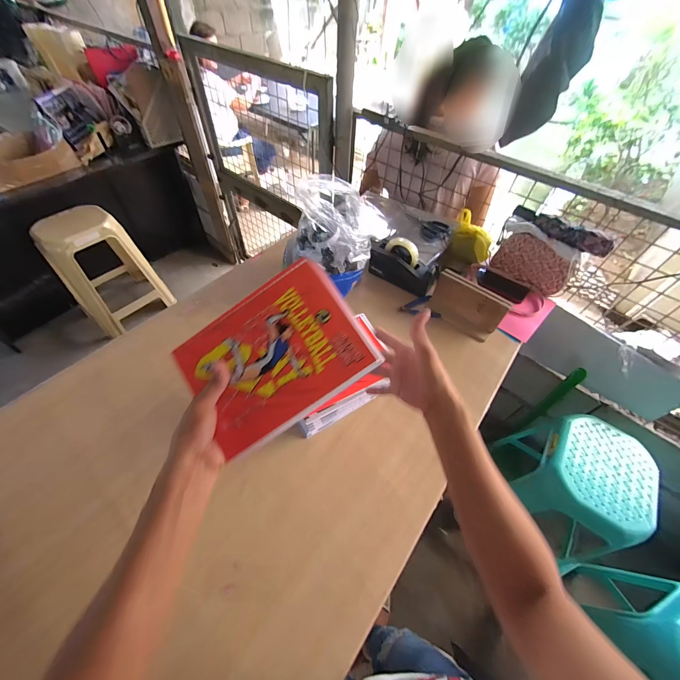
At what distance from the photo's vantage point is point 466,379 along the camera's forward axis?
0.78 metres

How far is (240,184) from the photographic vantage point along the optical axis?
1.93m

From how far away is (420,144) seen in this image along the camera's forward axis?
1.06 metres

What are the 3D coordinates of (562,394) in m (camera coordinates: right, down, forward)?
(0.882, 0.216, 1.183)

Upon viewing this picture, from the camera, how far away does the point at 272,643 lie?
467 millimetres

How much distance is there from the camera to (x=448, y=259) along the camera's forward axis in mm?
1093

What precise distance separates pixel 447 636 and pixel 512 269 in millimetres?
1481

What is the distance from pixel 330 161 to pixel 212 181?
49.91 inches

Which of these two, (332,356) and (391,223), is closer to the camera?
(332,356)

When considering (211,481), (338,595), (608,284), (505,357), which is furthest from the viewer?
(608,284)

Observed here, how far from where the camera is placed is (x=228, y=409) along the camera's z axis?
12.92 inches

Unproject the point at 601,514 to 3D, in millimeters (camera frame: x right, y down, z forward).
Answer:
(756, 506, 861)

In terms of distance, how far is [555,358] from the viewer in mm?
1209

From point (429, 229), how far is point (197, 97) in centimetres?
162.7

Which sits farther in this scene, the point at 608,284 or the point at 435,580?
the point at 435,580

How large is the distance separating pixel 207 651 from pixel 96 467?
1.206 feet

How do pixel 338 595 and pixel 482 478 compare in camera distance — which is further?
pixel 338 595

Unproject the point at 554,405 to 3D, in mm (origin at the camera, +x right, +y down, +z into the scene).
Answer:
(911, 279, 1266)

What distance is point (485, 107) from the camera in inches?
55.18

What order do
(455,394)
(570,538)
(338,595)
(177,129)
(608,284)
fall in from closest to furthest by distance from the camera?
(455,394) < (338,595) < (608,284) < (570,538) < (177,129)

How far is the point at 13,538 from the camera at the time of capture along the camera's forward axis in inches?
21.43

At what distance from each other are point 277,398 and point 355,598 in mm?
419

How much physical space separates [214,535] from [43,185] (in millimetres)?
2346
